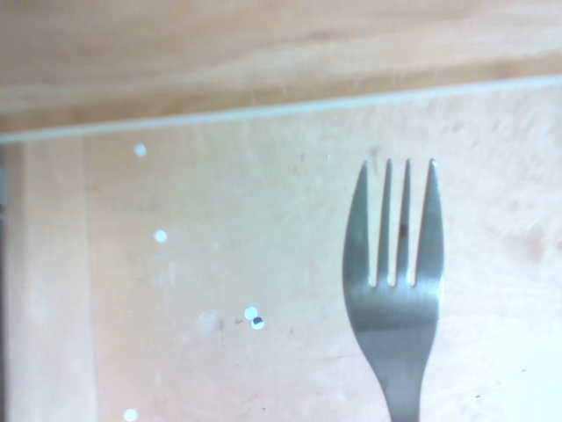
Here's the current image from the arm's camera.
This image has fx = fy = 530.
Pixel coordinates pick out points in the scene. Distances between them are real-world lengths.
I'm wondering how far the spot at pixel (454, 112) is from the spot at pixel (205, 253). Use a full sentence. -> The real-world distance between the spot at pixel (205, 253) and the spot at pixel (454, 112) is approximately 200 mm.
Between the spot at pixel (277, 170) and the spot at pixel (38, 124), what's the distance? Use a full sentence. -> Measured in 3D, the distance from the spot at pixel (277, 170) to the spot at pixel (38, 124) is 164 mm.
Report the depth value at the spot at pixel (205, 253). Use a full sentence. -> The distance from the camera to the spot at pixel (205, 253) is 366 mm.
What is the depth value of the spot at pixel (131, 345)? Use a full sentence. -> The range from the camera to the spot at pixel (131, 345) is 359 mm.
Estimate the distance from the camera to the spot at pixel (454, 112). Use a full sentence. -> The estimated depth of the spot at pixel (454, 112) from the camera is 375 mm.
